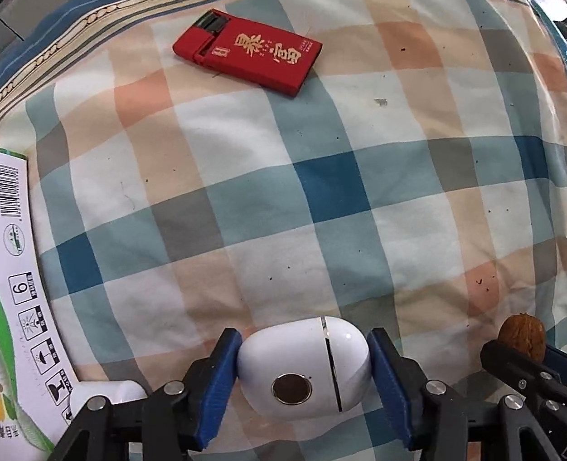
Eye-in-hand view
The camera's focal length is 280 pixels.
- the spot at (251, 144) observed depth (m): 0.125
- the checked cloth seen at (324, 188) to the white earbud case seen at (301, 367) dist (m): 0.079
- camera-nearest of the white earbud case seen at (301, 367) and the spot at (274, 279): white earbud case seen at (301, 367)
